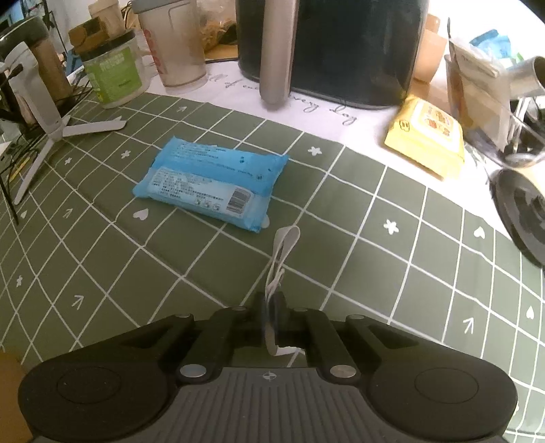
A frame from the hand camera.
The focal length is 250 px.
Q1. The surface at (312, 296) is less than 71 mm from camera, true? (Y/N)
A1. N

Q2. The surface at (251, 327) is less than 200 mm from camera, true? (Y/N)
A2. Y

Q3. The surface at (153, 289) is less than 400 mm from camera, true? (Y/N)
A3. Y

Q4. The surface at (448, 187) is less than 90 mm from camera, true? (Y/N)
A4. N

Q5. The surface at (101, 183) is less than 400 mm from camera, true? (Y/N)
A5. Y

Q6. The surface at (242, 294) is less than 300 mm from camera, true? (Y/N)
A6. Y

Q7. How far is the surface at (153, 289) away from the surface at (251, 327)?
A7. About 113 mm apart.

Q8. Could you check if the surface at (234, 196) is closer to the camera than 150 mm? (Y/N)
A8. N

